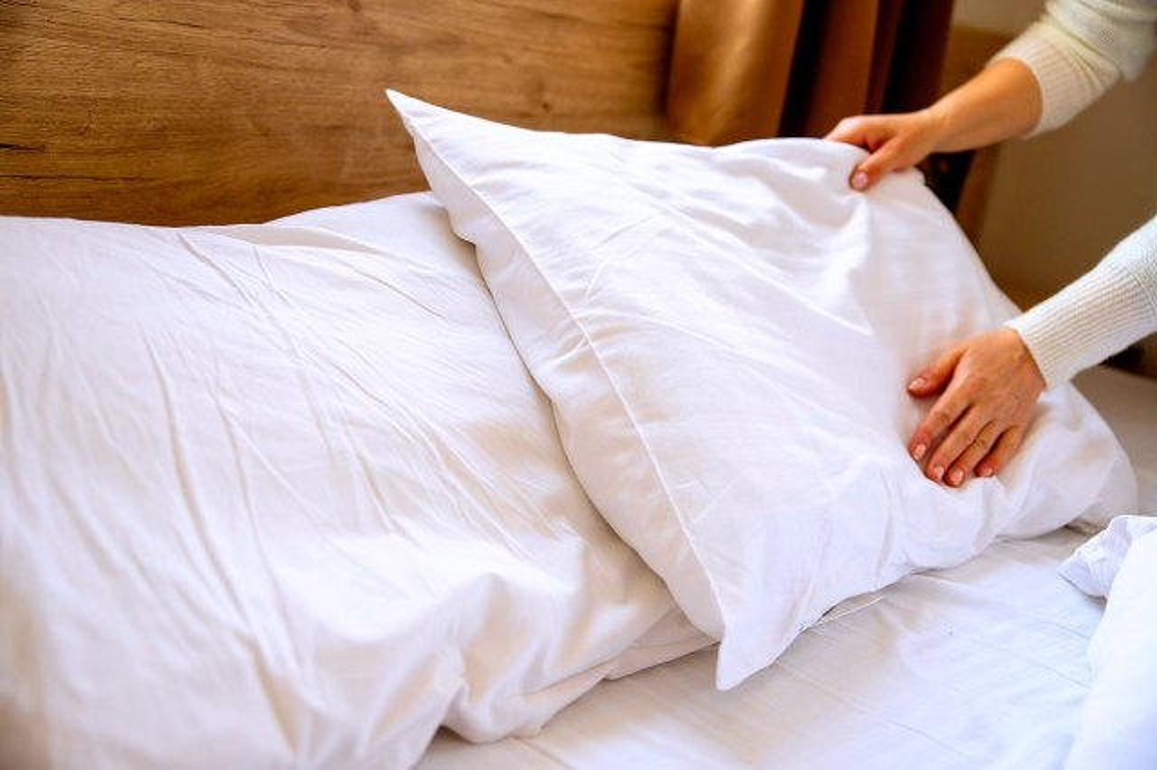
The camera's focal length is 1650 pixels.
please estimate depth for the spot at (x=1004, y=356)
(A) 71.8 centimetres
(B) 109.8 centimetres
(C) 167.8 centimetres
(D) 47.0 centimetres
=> (C) 167.8 centimetres
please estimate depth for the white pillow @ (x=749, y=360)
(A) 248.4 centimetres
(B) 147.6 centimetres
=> (B) 147.6 centimetres
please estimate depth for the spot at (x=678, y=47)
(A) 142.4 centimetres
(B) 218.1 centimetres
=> (B) 218.1 centimetres
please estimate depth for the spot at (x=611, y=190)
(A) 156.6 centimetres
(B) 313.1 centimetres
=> (A) 156.6 centimetres
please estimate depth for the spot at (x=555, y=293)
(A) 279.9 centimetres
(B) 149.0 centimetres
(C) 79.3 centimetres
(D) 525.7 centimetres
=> (B) 149.0 centimetres
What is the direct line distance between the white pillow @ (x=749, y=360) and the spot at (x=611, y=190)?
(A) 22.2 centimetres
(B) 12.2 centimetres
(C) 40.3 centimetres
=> (A) 22.2 centimetres
